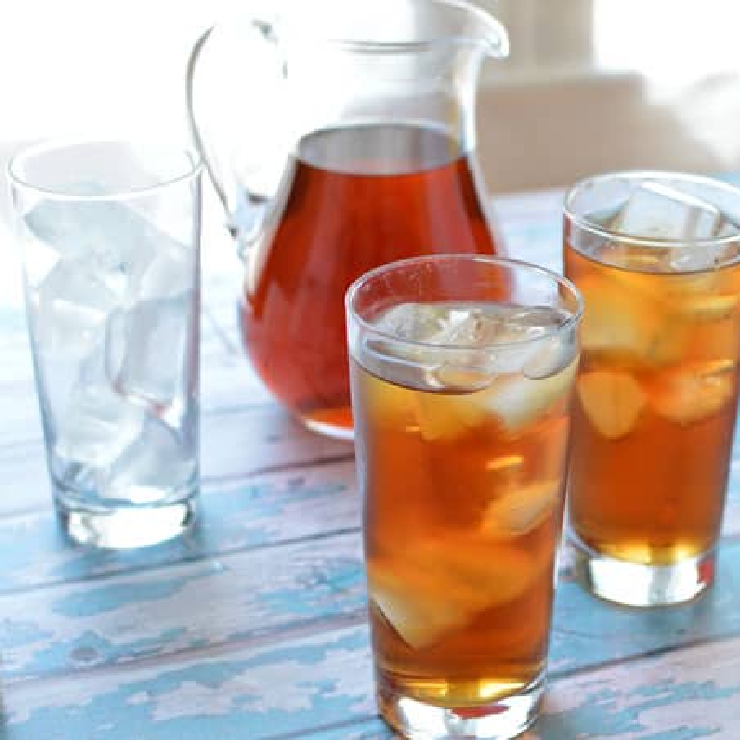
Prompt: How far does the glass rim located at 462,257 lie from the point of view of this shot?
a: 40.5cm
b: 76.9cm
Response: b

Prompt: What depth does the camera see the clear glass tumbler located at 655,375 at?
a: 9.4cm
b: 39.3cm
c: 80.5cm
d: 19.2cm
Response: c

Prompt: In the real world, how long is the glass rim located at 462,257?
a: 5.0cm
b: 7.9cm
Response: b

